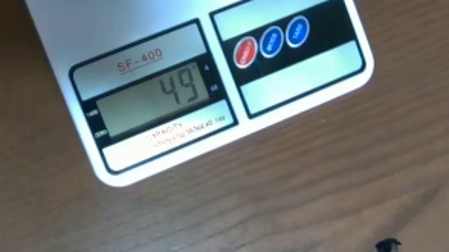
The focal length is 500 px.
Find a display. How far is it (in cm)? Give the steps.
Position in the image: (168, 92)
Endpoints: (104, 120), (202, 81)
Span in the image = √((202 - 104)² + (120 - 81)²) = 105 px
Real span ≈ 5.2 cm
Depth = focal length · real span / span in the image = 500 · 5.2 / 105 = 24.8 cm
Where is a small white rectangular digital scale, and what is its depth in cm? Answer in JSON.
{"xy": [199, 52], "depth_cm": 24.5}
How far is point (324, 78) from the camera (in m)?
0.253
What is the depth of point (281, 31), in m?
0.250
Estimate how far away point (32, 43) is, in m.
0.258
